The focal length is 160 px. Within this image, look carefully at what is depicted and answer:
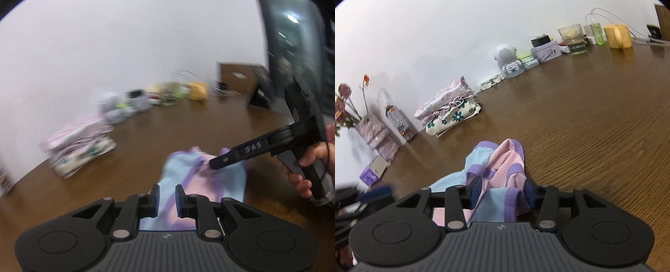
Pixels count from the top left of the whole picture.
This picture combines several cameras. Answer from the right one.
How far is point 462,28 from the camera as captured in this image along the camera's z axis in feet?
1.612

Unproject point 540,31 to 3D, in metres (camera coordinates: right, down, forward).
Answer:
(0.165, -0.469, 0.535)

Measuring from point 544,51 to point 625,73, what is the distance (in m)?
0.365

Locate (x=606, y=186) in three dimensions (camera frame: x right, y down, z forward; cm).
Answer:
(9.8, 4.3, 12.0)

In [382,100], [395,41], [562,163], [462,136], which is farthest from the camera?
[382,100]

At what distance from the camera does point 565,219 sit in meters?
0.112

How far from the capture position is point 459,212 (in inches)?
2.66

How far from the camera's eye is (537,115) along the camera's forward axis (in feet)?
0.889

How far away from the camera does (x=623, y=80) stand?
219 mm

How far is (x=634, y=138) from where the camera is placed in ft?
0.440

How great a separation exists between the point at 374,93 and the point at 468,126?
581 mm

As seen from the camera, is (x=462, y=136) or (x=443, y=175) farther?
(x=462, y=136)

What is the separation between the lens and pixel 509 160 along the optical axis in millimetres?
177

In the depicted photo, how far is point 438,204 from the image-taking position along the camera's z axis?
0.088 m

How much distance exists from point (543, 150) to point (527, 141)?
3.7 cm

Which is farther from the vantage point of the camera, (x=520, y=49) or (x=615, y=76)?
(x=520, y=49)

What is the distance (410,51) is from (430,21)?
152 mm
